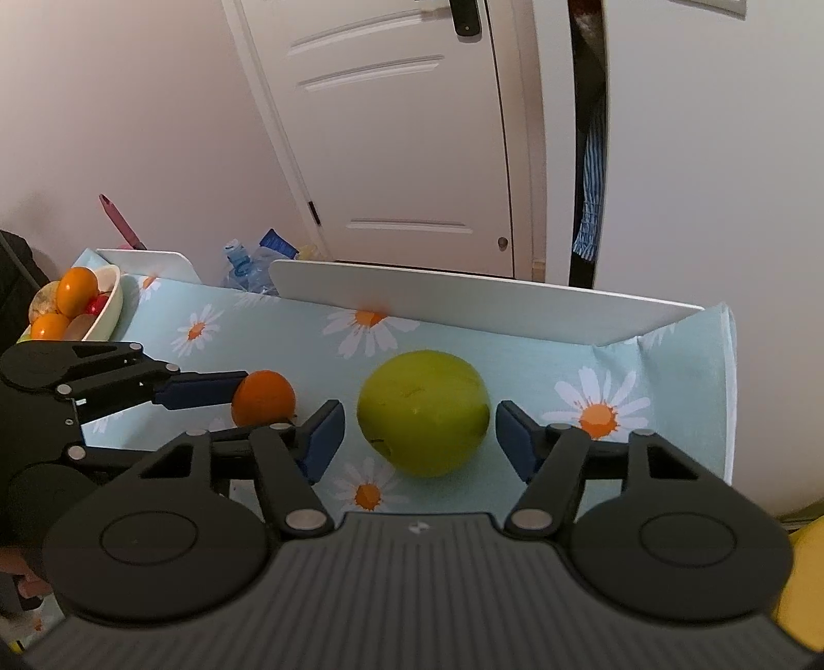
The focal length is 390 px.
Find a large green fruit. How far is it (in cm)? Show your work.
Position in the image: (424, 413)
Endpoints: (377, 367), (475, 452)
Size in the image = sqrt((475 - 377)^2 + (452 - 367)^2) = 130 px
Actual size: about 4.9 cm
Distance = focal length * actual size / size in the image = 390 * 4.9 / 130 = 14.7 cm
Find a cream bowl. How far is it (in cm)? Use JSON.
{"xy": [111, 304], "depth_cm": 28.9}
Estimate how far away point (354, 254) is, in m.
1.561
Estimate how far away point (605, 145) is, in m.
0.184
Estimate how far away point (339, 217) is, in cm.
142.8
